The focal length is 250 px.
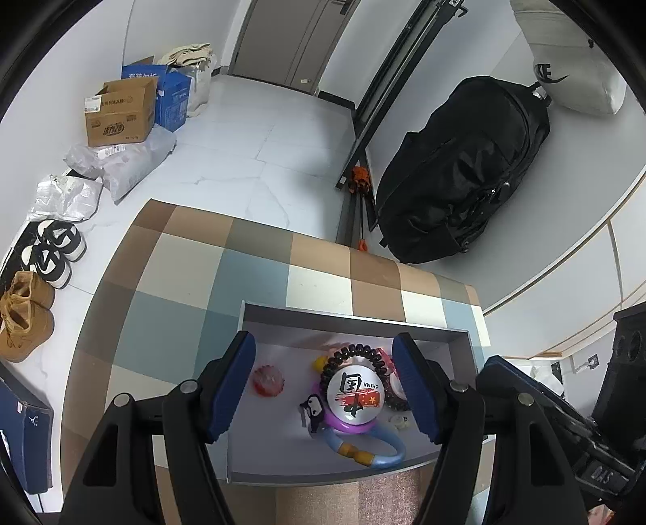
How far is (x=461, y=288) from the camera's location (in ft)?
1.03

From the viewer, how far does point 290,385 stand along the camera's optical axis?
0.17 meters

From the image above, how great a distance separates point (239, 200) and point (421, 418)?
2.891 ft

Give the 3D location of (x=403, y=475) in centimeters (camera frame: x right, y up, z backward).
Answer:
(6.8, -16.9, -15.1)

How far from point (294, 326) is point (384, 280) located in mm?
141

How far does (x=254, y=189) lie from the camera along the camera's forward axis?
88.1 cm

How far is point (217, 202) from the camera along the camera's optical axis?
779mm

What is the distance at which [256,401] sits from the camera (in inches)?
6.02

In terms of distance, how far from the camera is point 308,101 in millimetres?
1673

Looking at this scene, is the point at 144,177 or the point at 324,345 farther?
the point at 144,177

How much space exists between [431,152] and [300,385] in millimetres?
449

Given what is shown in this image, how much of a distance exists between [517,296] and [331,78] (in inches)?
87.41

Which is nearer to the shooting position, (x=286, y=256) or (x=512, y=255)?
(x=286, y=256)

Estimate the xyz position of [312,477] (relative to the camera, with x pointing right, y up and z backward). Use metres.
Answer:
(-0.005, -0.104, -0.097)

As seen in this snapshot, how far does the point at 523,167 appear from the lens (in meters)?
0.29

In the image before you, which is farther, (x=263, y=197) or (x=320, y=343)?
(x=263, y=197)

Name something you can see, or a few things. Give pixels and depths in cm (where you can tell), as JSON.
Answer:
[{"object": "black bag", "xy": [464, 170], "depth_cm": 33.4}, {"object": "small white charm", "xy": [400, 421], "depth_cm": 17.8}, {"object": "purple ring", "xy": [351, 427]}, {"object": "grey tray", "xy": [259, 319], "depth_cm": 14.5}, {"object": "black bead bracelet", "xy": [357, 350]}, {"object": "checked cloth", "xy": [182, 283], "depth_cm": 17.8}]

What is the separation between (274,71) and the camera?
1614mm
